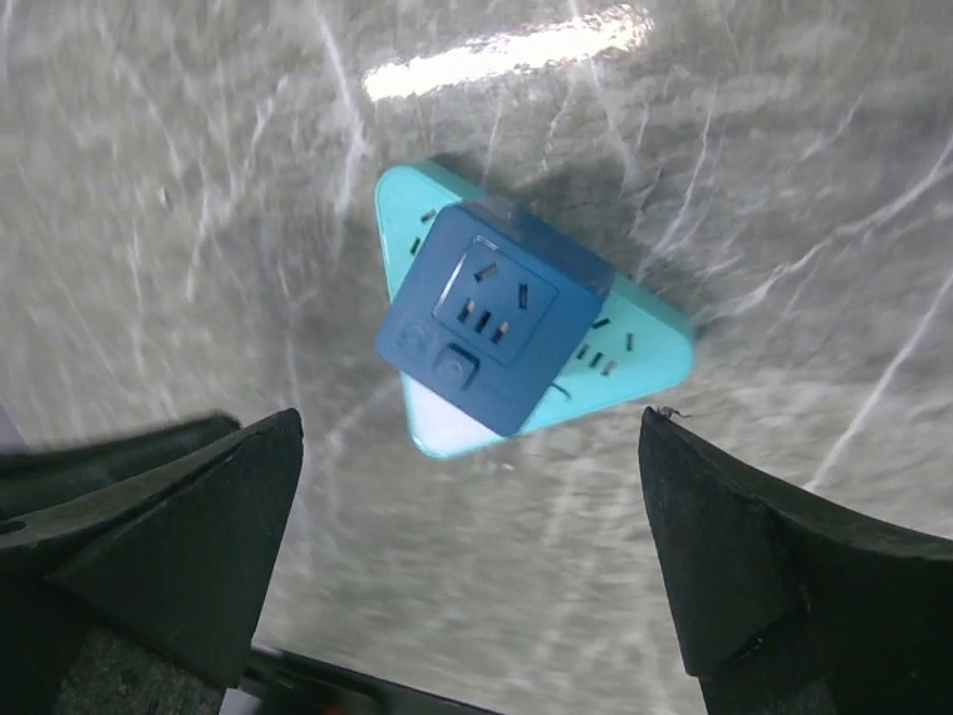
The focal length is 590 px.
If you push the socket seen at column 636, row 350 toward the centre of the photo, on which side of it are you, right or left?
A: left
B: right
B: right
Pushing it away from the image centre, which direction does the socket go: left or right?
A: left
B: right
B: right
